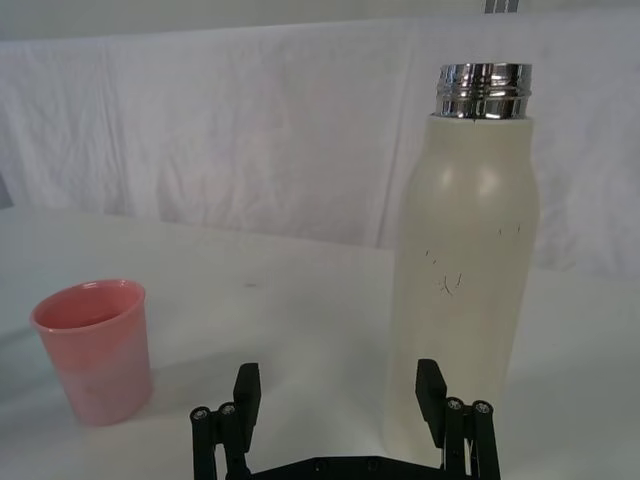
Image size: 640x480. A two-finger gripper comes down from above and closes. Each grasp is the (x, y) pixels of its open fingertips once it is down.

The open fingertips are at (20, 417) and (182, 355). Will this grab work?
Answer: No

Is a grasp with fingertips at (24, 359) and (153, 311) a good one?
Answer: Yes

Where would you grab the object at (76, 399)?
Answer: [[21, 362], [166, 319]]

